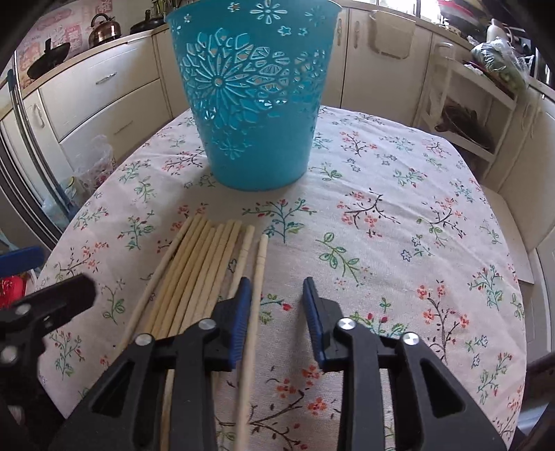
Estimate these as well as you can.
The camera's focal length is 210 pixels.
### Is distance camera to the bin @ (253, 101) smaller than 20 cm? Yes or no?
Yes.

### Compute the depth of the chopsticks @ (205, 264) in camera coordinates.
The camera is 14.0 cm from the chopsticks @ (205, 264).

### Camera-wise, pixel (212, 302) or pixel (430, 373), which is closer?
Pixel (430, 373) is nearer.

